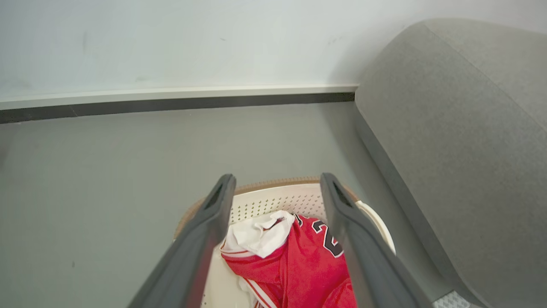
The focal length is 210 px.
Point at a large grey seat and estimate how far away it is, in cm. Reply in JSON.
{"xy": [451, 95], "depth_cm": 32.9}
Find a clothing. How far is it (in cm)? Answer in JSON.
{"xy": [297, 278], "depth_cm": 31.3}
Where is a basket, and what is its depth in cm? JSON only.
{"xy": [291, 195], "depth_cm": 35.8}
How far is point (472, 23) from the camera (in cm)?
37.9
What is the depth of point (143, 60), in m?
0.448
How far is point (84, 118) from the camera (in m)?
0.505
